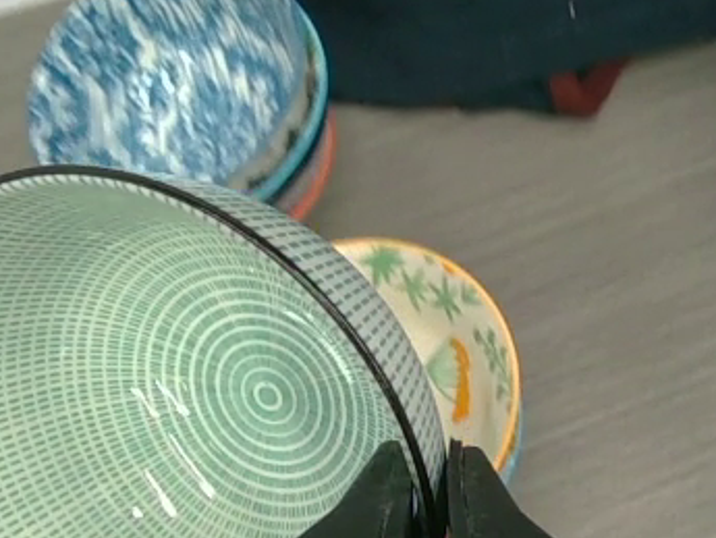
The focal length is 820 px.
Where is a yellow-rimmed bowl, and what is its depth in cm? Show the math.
Position in the image: (459, 333)
Edges: (396, 240), (518, 452)
Span in the image = √((518 - 396)² + (452 - 240)²) = 245 px
True span ≈ 8.7 cm
Depth = focal length · true span / span in the image = 820 · 8.7 / 245 = 29.1 cm
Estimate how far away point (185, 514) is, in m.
0.180
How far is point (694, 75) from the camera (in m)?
0.440
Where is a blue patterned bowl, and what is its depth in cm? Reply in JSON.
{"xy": [173, 69], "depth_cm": 35.6}
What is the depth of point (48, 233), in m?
0.144
